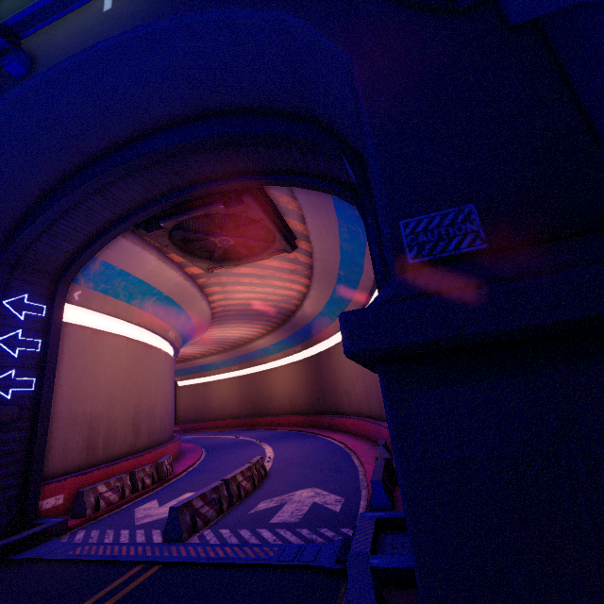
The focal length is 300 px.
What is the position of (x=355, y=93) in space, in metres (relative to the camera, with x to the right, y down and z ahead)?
(0.91, -3.53, 5.13)

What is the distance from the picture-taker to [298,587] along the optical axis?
561cm

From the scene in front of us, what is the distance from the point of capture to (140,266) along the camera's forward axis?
15.6 m

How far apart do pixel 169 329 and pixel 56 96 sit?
51.7ft

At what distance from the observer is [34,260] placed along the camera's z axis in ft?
38.2

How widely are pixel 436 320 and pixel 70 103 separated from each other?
11490mm

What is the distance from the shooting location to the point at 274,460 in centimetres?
1798

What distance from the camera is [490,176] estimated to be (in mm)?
3746

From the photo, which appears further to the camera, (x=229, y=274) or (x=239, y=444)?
(x=239, y=444)

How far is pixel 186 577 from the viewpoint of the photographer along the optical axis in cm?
641

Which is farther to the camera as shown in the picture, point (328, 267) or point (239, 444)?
point (239, 444)

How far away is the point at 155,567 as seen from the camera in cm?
696

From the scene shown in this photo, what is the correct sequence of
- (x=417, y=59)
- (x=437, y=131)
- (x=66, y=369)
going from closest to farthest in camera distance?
(x=437, y=131)
(x=417, y=59)
(x=66, y=369)

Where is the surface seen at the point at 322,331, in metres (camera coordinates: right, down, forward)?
(2.01, 2.94, 29.88)

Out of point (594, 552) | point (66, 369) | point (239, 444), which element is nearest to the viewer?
point (594, 552)

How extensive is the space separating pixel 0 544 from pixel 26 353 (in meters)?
5.89

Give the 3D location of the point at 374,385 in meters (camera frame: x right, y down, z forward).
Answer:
(4.71, 5.44, 19.69)

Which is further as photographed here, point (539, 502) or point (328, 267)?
point (328, 267)

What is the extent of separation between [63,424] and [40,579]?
6.95 meters

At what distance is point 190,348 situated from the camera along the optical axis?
4491 cm

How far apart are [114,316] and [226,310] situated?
41.5ft

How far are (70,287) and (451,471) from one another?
15923 millimetres

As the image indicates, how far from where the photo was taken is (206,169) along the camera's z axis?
1095cm
